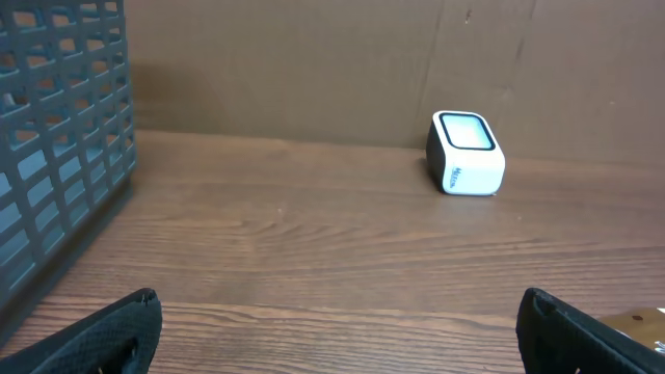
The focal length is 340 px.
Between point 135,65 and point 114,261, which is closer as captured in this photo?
point 114,261

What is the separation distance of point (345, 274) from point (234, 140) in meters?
0.355

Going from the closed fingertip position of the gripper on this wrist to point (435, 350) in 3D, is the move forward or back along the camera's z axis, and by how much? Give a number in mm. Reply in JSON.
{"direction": "forward", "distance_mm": 177}

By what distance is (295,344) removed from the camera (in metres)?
0.266

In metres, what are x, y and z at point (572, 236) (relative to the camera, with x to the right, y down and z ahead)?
(0.303, 0.061, 0.426)

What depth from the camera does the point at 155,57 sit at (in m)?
0.559

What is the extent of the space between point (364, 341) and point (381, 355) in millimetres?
18

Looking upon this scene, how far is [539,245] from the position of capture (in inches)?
15.88

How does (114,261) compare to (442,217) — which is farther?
(442,217)

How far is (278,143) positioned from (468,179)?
0.315 metres

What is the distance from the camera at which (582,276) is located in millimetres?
362

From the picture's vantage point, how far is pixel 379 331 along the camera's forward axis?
0.928 feet

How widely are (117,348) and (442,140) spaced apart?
1.541ft

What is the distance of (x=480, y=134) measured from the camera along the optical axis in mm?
503

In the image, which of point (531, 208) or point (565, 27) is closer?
point (531, 208)

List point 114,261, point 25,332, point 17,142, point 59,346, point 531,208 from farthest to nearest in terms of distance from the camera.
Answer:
point 531,208 > point 114,261 > point 25,332 > point 17,142 > point 59,346

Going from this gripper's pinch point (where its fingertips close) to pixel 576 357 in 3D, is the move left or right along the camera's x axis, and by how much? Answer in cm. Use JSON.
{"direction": "right", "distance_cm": 4.9}

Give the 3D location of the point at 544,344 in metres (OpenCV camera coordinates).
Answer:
(0.048, 0.035, 0.075)

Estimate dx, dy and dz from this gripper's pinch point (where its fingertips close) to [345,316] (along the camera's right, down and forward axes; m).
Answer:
(0.011, 0.078, 0.198)

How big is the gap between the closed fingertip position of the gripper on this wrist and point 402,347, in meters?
0.209

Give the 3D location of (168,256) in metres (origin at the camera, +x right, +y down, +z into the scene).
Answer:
(-0.166, 0.068, 0.337)

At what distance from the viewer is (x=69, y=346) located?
0.215ft

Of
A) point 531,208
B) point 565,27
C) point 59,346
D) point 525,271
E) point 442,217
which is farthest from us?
point 565,27

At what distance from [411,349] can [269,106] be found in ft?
1.519

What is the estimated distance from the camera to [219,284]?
31.2 centimetres

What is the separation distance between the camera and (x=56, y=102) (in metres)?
0.256

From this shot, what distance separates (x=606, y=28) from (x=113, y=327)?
0.720 meters
